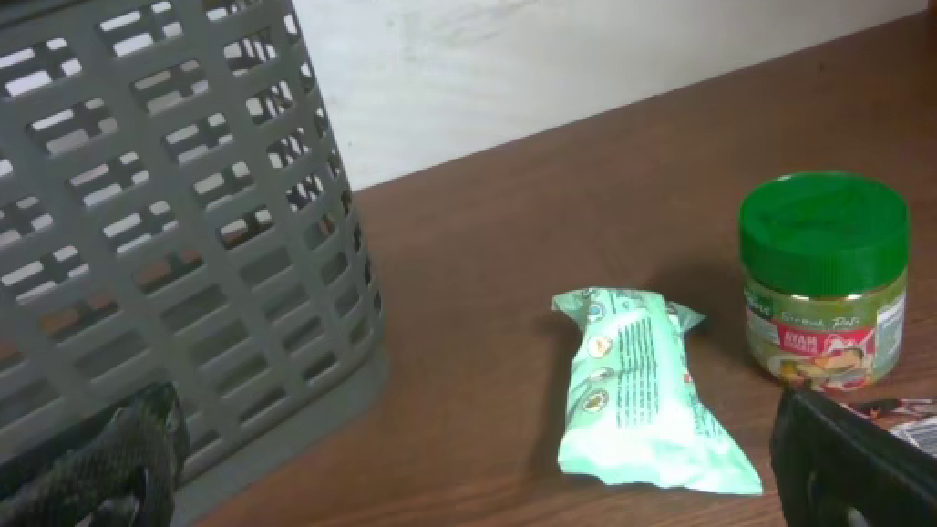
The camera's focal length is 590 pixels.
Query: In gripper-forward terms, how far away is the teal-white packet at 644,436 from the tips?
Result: 10.8 cm
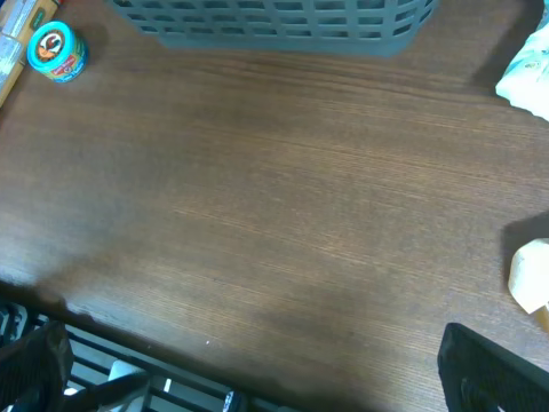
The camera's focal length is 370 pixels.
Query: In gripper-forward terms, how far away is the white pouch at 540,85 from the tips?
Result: 25.8 cm
